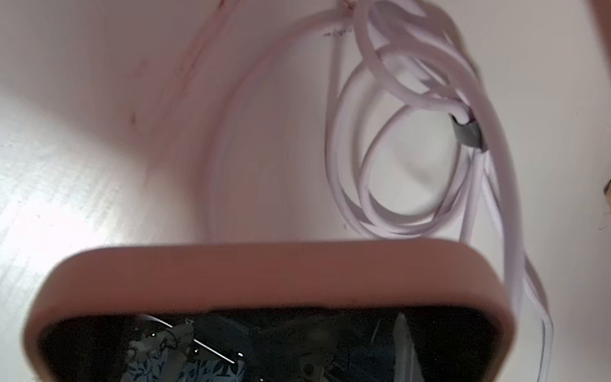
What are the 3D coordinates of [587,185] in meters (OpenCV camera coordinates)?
(0.145, -0.004, 0.240)

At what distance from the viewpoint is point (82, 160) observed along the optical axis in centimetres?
13.1

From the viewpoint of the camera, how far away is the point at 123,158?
0.446ft

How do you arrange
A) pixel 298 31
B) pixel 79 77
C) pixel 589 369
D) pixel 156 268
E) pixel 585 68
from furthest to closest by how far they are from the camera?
1. pixel 589 369
2. pixel 585 68
3. pixel 298 31
4. pixel 79 77
5. pixel 156 268

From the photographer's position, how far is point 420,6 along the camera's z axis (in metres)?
0.154

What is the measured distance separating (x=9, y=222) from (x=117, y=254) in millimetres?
94

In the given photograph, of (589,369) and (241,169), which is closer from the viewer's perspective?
(241,169)

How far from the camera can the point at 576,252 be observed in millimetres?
261

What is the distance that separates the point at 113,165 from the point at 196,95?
0.034 meters

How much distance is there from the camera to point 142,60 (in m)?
0.126

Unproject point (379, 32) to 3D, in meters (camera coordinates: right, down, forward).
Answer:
(0.026, -0.052, 0.153)

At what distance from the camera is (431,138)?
0.185 meters

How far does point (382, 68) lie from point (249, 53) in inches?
1.88

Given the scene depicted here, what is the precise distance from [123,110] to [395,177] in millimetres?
109

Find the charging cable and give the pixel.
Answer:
(412, 104)

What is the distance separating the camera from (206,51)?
13.3cm

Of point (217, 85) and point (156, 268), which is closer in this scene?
point (156, 268)

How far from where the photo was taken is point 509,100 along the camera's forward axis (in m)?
0.193
